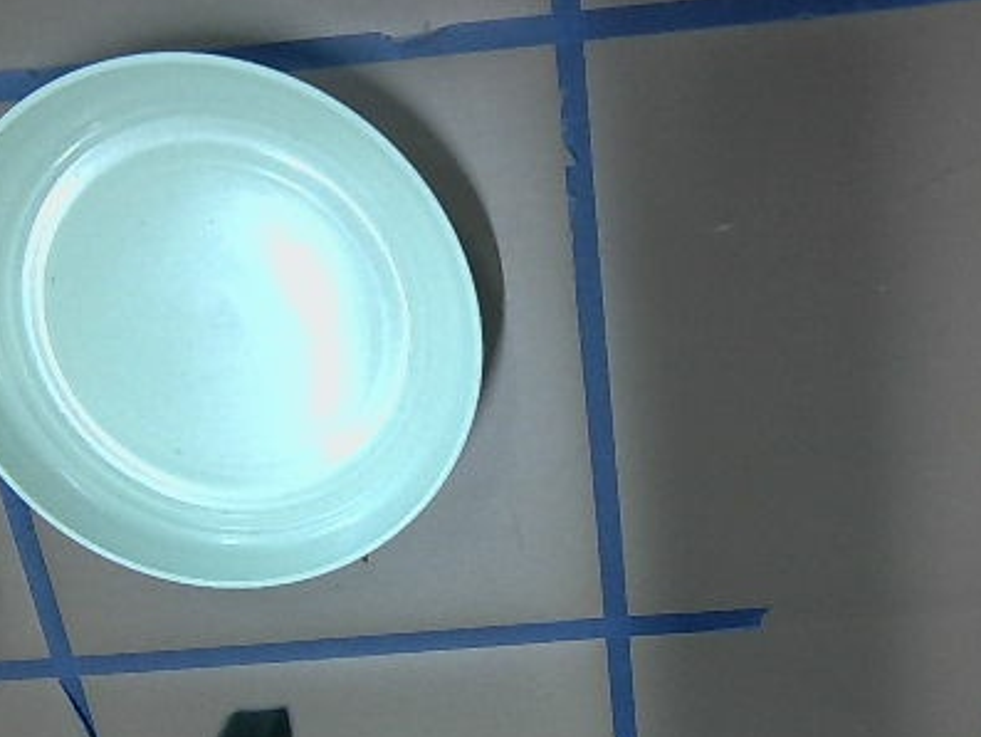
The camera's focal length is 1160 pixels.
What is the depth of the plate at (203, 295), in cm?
39.6
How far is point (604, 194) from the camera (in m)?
0.411
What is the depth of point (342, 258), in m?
0.415
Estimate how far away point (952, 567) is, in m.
0.463
